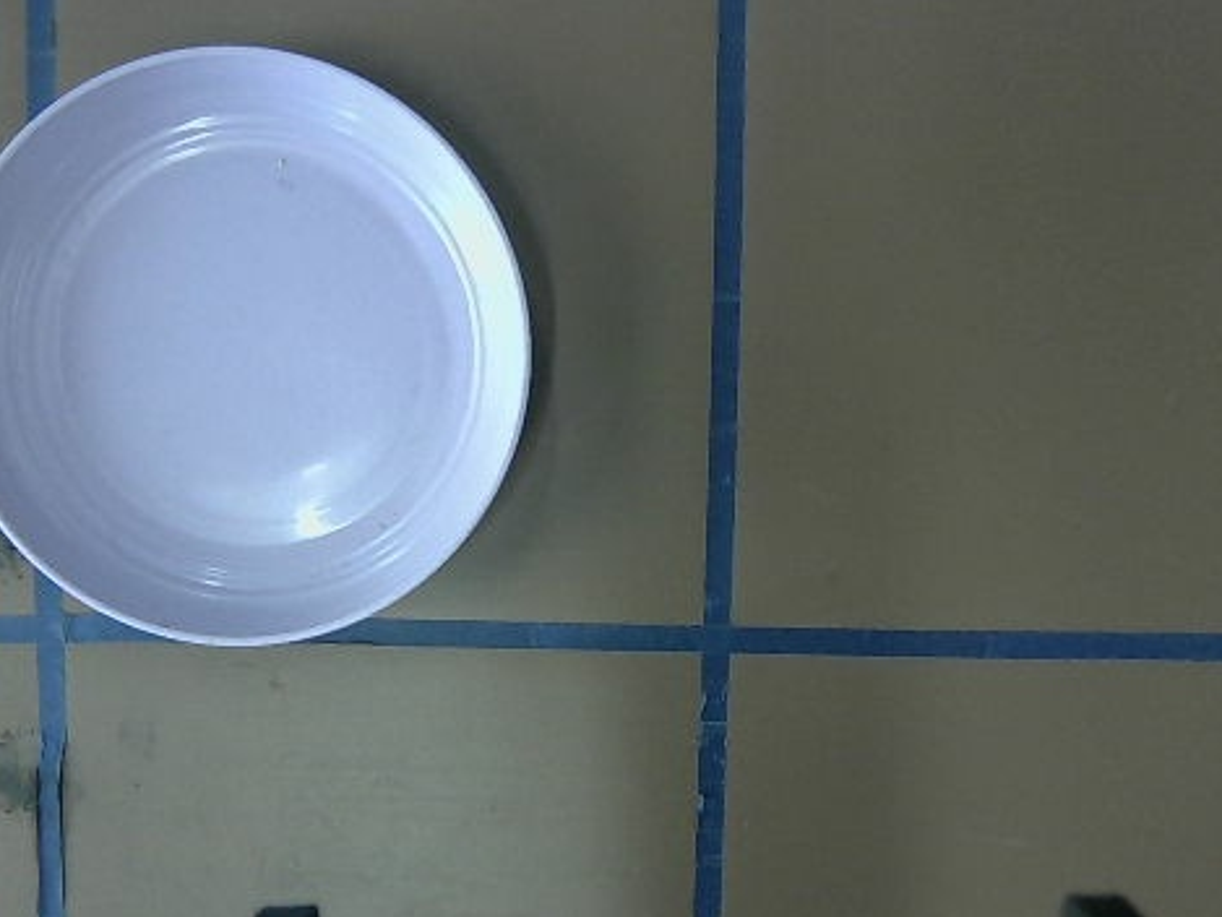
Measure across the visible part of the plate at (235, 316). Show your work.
Physical span ≈ 19.8 cm
Opposite edges: (231, 48), (231, 642)
Span in pixels = 642 - 48 = 594 px
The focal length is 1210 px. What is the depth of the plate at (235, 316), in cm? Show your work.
Depth = focal length * physical span / span in pixels = 1210 * 19.8 / 594 = 40.3 cm
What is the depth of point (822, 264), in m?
0.42
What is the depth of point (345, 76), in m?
0.40
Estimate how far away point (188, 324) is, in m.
0.42
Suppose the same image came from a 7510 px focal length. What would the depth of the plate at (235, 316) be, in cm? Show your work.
Depth = focal length * physical span / span in pixels = 7510 * 19.8 / 594 = 250.3 cm
